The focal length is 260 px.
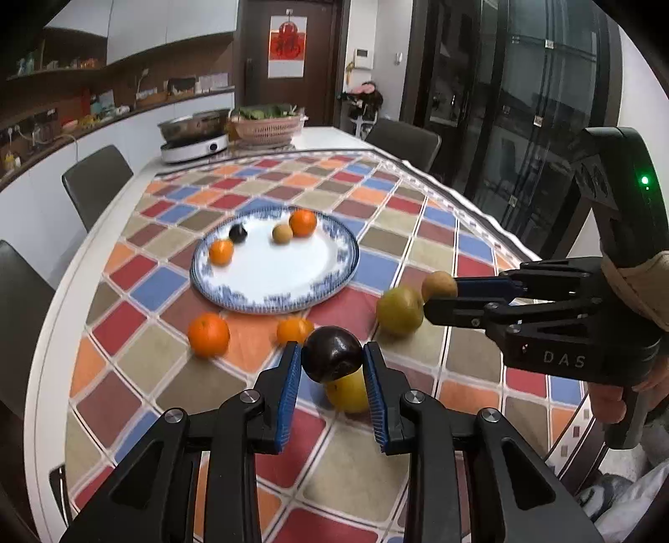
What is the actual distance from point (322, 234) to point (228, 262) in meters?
0.137

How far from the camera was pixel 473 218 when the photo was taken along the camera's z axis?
47.7 cm

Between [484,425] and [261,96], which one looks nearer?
[484,425]

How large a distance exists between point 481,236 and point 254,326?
42.2 cm

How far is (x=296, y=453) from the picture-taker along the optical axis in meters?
0.163

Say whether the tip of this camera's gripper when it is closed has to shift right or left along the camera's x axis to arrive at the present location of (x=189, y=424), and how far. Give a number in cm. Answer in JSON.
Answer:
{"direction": "left", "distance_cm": 4.6}

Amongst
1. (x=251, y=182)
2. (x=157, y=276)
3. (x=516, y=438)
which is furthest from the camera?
(x=251, y=182)

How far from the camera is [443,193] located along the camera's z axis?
558mm

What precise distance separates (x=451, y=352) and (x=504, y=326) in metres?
0.147

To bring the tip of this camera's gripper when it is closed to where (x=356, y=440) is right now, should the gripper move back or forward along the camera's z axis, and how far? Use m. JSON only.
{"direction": "forward", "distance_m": 0.043}

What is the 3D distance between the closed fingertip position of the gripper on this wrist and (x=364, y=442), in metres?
0.101

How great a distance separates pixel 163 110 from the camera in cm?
122.4

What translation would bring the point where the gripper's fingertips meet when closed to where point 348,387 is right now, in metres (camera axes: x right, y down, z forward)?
(0.012, 0.037, 0.038)

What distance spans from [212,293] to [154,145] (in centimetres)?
193.3

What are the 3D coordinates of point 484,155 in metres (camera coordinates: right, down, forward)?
(0.911, -0.767, 1.193)

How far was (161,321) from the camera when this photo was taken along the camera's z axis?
0.781ft

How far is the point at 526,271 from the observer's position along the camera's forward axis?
14.8cm

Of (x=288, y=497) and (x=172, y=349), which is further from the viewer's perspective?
(x=172, y=349)

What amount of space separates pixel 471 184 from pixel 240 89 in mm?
1947

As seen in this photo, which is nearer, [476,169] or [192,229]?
[192,229]

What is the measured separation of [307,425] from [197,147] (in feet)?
2.599

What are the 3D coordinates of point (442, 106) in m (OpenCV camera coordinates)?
(1.159, -1.862, 2.045)

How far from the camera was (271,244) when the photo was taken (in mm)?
344

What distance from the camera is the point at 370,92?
1738 millimetres

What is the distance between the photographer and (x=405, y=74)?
1.417 meters

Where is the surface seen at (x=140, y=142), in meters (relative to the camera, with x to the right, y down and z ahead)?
(-1.411, -1.045, 1.289)

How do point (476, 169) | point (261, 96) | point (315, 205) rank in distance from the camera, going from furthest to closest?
point (261, 96) → point (476, 169) → point (315, 205)
